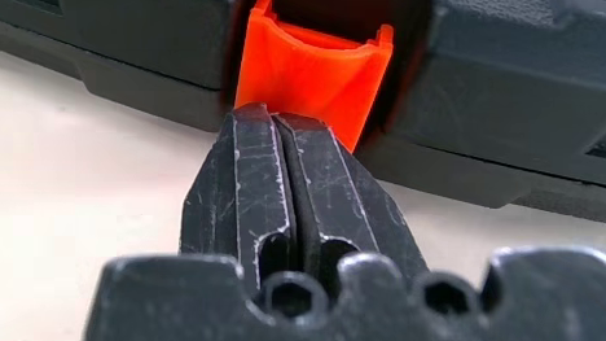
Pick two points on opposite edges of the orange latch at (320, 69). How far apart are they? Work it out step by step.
True size: about 2.6 cm
Endpoints: (244, 40), (377, 91)
Apparent size = sqrt((377 - 244)^2 + (91 - 40)^2) = 142 px
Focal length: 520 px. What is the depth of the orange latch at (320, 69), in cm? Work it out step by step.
Depth = focal length * true size / apparent size = 520 * 2.6 / 142 = 9.5 cm
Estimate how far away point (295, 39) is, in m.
0.087
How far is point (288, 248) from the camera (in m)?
0.062
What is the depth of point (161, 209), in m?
0.136
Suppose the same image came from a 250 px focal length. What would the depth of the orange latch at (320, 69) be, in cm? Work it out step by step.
Depth = focal length * true size / apparent size = 250 * 2.6 / 142 = 4.6 cm
